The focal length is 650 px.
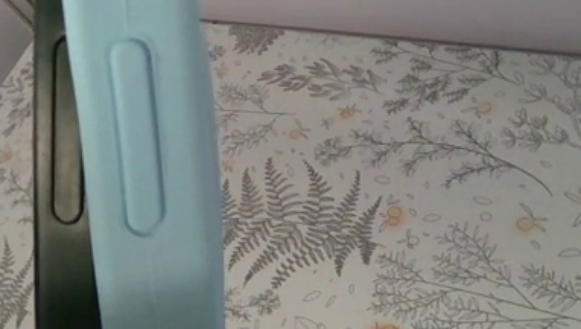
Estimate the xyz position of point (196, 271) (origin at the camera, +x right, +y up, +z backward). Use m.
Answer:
(-0.009, -0.010, -0.061)

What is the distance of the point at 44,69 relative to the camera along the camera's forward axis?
0.196 ft

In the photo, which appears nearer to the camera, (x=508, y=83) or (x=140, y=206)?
(x=140, y=206)

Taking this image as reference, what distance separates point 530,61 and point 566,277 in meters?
0.154

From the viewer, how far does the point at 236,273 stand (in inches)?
18.06

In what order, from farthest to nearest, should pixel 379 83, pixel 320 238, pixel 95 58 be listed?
pixel 379 83, pixel 320 238, pixel 95 58

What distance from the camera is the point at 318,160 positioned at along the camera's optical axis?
1.584 ft

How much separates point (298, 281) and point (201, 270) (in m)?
0.382

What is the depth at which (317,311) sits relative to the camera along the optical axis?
422mm

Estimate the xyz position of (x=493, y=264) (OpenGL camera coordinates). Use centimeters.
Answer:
(11.6, -5.8, -39.9)

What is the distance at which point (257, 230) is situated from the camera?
1.544 feet

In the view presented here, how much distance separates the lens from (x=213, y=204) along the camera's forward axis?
0.200 ft

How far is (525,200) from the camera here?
41.3 cm

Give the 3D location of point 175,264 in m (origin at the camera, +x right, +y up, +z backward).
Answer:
(-0.011, -0.009, -0.060)

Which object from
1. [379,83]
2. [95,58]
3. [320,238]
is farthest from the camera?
[379,83]

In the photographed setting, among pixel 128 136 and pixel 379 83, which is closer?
pixel 128 136

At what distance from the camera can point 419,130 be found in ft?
1.526

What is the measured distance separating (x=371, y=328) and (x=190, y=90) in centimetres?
36.8

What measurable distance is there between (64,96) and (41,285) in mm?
19

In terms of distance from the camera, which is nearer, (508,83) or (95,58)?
(95,58)

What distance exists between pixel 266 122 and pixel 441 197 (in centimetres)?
15.3

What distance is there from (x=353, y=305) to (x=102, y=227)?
0.371m

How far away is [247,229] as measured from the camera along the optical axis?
1.559ft
